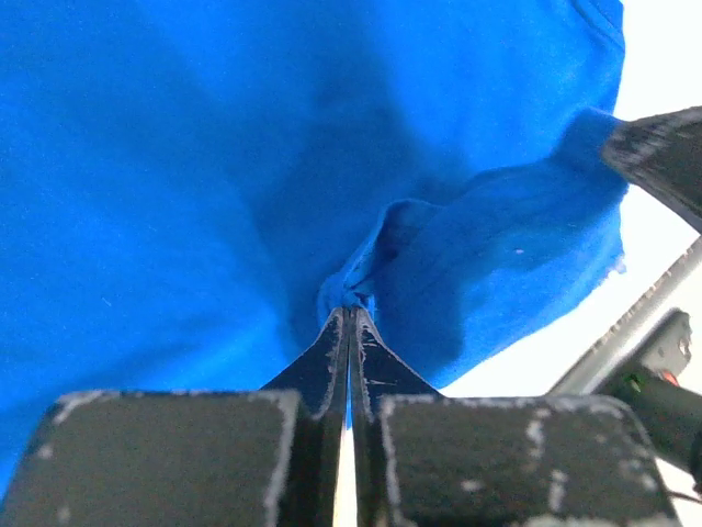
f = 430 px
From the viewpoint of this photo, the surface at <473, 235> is 154 mm away.
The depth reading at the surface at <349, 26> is 183 mm.
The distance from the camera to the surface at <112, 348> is 164 mm.
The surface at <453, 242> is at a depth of 156 mm.
